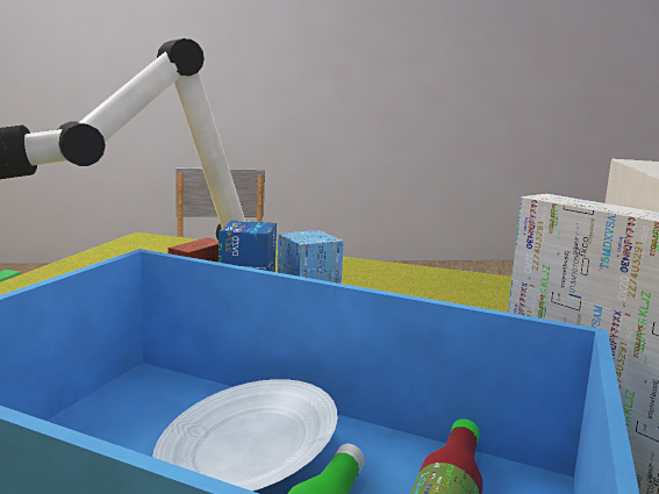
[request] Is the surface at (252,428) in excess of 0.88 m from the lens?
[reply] no
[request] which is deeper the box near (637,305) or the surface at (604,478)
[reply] box near (637,305)
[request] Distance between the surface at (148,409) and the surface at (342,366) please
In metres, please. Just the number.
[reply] 0.248
